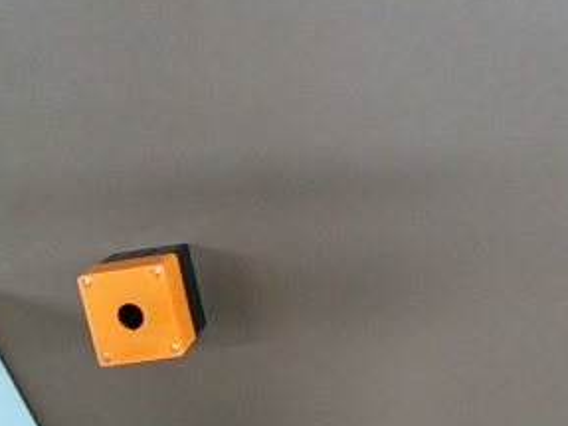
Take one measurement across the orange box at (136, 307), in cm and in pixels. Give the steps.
True span ~ 9.0 cm
Edges: (87, 318), (199, 294)
Span in pixels = sqrt((199 - 87)**2 + (318 - 294)**2) = 115 px
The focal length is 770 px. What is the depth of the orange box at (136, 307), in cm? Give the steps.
Distance from the camera = focal length * true span / span in pixels = 770 * 9.0 / 115 = 60.3 cm
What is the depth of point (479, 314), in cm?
65.5
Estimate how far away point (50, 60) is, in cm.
63.4
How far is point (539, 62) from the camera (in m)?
0.612
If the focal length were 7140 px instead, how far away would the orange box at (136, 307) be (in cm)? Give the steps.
Distance from the camera = focal length * true span / span in pixels = 7140 * 9.0 / 115 = 558.8 cm
